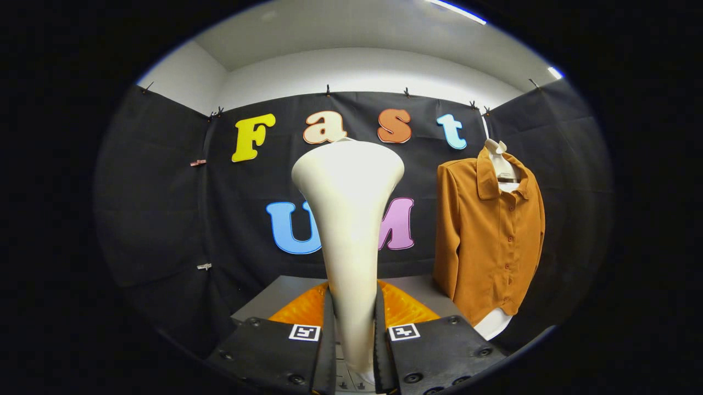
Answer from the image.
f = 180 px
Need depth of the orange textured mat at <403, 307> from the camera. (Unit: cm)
approx. 9.0cm
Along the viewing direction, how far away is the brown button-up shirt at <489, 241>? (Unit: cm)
approx. 36.7cm
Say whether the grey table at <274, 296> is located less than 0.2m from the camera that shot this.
no
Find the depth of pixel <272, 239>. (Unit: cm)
approx. 85.9cm
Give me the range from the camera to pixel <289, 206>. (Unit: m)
approx. 0.866m
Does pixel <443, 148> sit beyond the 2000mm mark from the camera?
no
